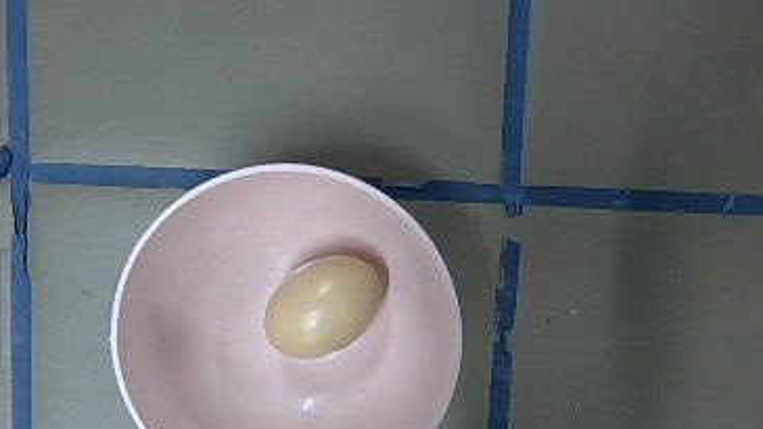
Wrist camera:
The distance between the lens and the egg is 447 mm.
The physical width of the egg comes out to 59 mm.
